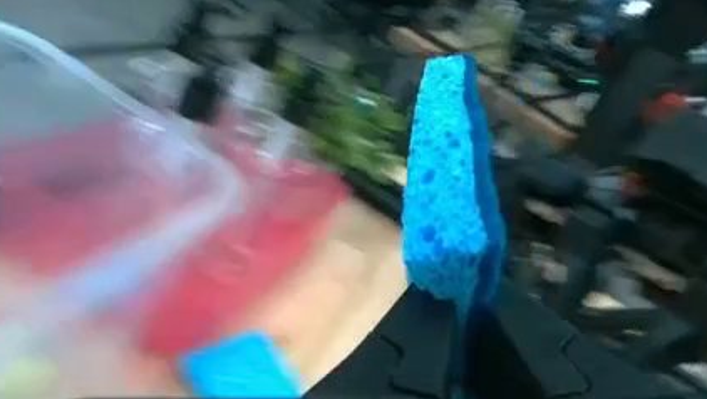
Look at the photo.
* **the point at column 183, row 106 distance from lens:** 13.4 inches
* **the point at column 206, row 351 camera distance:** 15.1 inches
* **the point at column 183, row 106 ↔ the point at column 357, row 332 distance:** 9.9 inches
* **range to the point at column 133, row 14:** 125.6 inches
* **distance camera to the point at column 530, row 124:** 68.5 inches
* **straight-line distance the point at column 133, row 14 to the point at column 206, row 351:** 127.5 inches
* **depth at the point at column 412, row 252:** 3.4 inches
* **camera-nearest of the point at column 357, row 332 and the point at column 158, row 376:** the point at column 158, row 376
